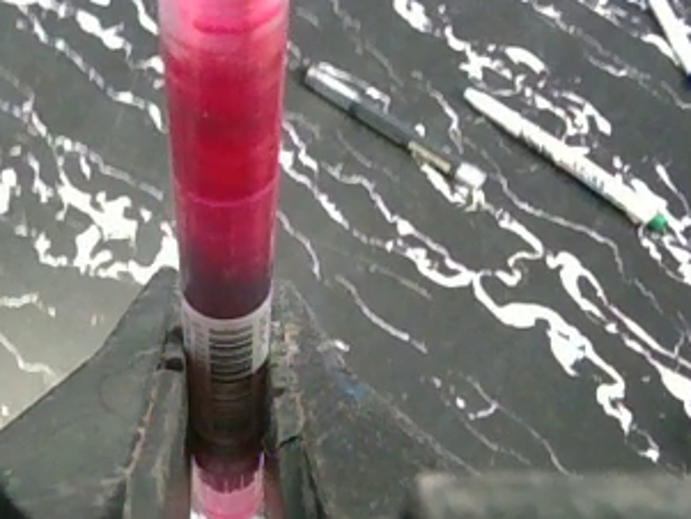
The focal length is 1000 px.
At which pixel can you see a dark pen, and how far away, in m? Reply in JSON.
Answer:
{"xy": [379, 115], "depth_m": 0.533}

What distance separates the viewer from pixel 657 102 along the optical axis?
63.3cm

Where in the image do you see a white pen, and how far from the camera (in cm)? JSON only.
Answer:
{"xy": [570, 161], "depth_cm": 56.6}

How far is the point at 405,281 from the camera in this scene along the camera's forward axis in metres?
0.486

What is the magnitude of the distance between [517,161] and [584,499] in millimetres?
534

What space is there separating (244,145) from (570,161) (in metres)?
0.503

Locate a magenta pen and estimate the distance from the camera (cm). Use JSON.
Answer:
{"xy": [223, 12], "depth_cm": 7.1}

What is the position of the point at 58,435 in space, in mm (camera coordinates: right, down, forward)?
(-26, 16, 87)

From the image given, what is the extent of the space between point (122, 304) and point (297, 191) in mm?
112

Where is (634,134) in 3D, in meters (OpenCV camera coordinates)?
(0.171, -0.076, 0.608)

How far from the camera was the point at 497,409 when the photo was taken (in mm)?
466

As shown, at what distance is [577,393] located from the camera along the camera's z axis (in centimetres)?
48.8

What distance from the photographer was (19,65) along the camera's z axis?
0.470 m

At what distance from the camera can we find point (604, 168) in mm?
580

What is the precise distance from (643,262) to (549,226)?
0.183 feet

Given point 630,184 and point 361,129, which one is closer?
point 361,129

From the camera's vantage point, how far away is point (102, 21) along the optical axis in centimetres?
50.4

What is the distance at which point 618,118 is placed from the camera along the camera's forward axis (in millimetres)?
610

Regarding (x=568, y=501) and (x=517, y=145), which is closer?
(x=568, y=501)

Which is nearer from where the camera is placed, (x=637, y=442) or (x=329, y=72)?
(x=637, y=442)
